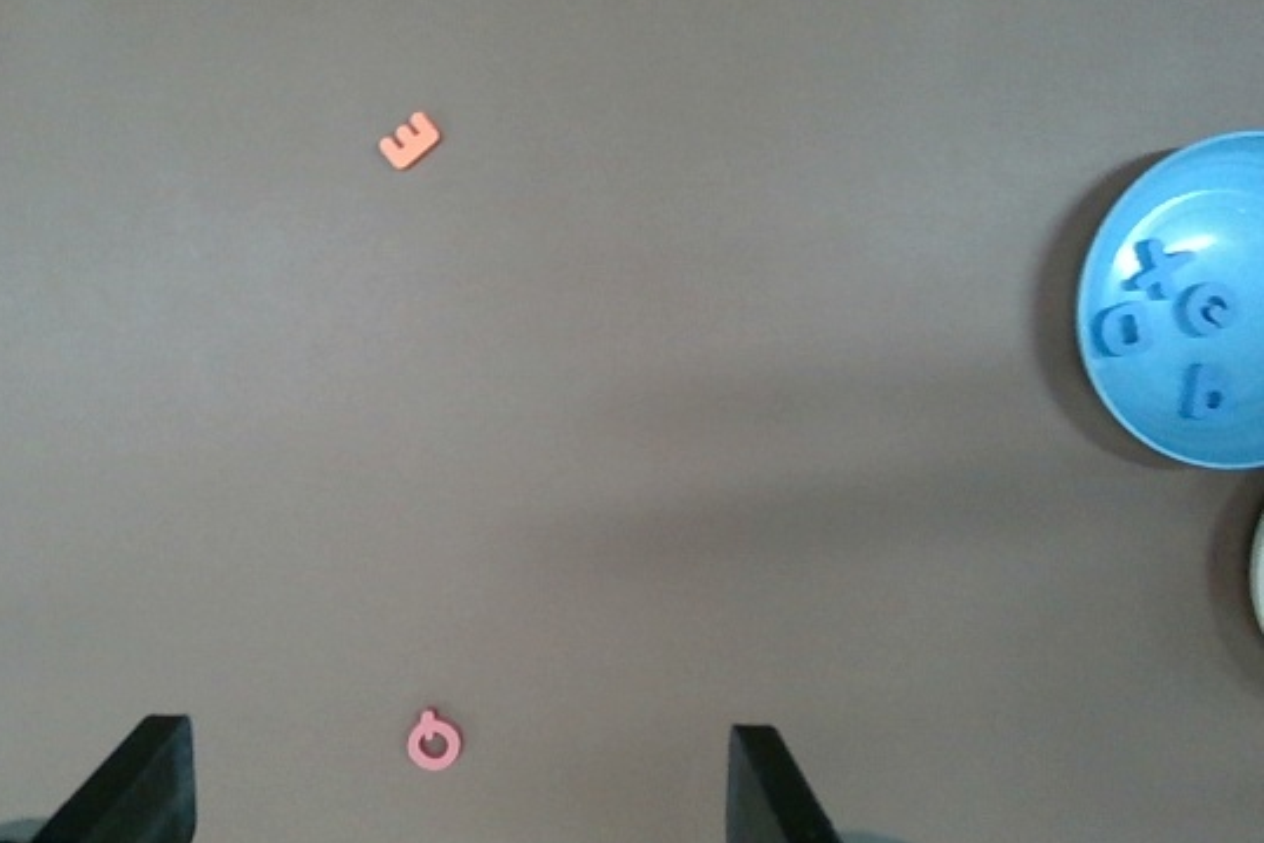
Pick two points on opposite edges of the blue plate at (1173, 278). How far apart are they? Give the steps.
Real size: about 17.8 cm
Edge pixels: (1170, 156), (1170, 456)
Size in the image = 456 - 156 = 300 px
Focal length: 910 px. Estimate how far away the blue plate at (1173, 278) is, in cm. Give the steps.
Depth = focal length * real size / size in the image = 910 * 17.8 / 300 = 54.0 cm
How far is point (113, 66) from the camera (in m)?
0.535
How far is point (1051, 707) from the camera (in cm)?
58.0
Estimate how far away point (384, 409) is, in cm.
55.6
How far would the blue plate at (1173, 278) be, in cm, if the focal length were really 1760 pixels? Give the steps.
Depth = focal length * real size / size in the image = 1760 * 17.8 / 300 = 104.4 cm
